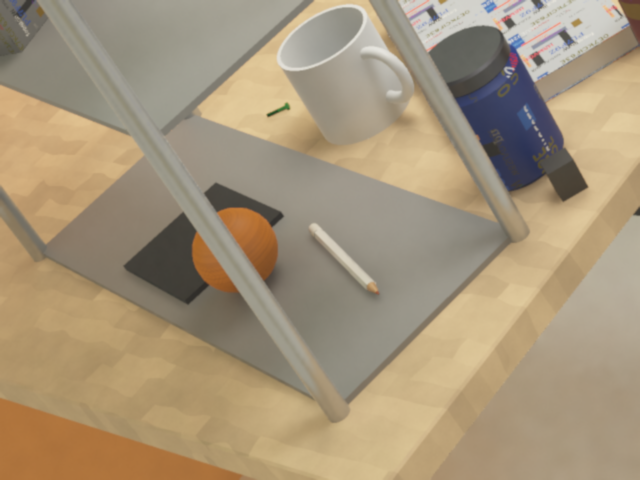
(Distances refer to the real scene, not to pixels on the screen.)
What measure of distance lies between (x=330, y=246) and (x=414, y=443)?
0.813ft

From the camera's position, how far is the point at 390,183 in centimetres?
161.2

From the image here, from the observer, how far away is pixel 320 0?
190.9cm

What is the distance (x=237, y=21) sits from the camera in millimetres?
1351

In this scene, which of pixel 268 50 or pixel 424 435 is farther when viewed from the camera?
pixel 268 50

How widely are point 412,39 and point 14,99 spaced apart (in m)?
0.80

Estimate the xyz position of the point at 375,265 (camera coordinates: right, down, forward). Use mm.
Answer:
(42, 19, 1527)

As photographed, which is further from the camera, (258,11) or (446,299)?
(446,299)

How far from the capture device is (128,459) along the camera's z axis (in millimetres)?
2348

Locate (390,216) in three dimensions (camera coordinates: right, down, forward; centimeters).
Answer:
(5.4, -1.8, 156.7)

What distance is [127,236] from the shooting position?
174.2 centimetres

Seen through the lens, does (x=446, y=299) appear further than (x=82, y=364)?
No

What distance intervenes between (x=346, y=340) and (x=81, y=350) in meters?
0.28

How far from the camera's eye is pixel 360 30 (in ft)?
5.40

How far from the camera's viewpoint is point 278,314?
1.36 m

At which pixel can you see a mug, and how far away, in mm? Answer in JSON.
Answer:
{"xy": [347, 79], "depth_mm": 1648}

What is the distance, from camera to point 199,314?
1.59m

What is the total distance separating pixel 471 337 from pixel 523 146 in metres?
0.16

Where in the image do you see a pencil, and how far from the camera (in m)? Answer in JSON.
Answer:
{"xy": [343, 258], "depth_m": 1.540}
